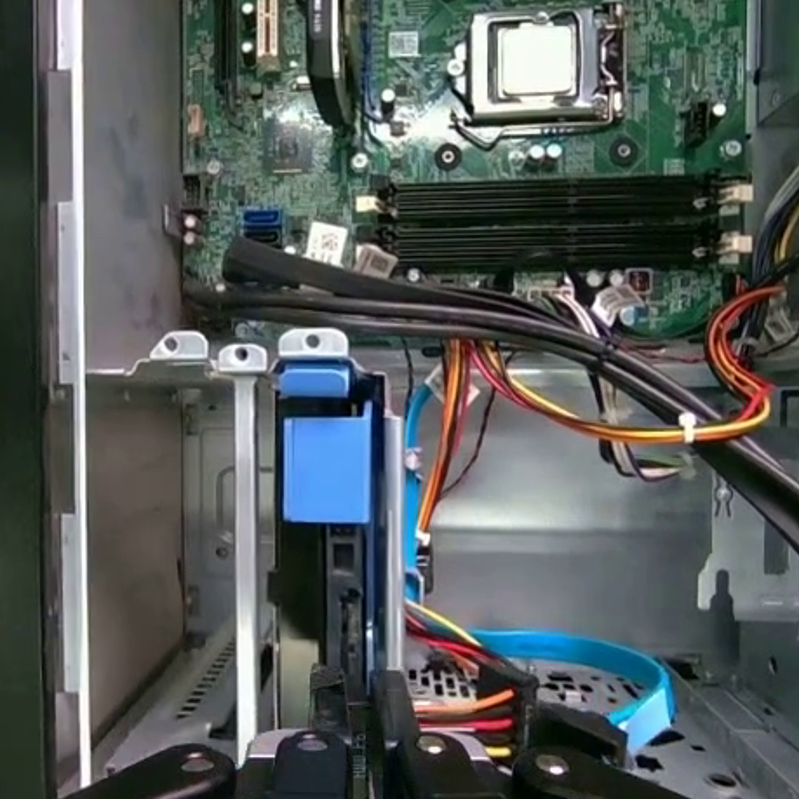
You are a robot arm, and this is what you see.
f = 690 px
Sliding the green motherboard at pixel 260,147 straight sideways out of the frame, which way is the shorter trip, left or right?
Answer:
left
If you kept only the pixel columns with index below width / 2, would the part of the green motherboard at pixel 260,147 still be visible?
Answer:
yes
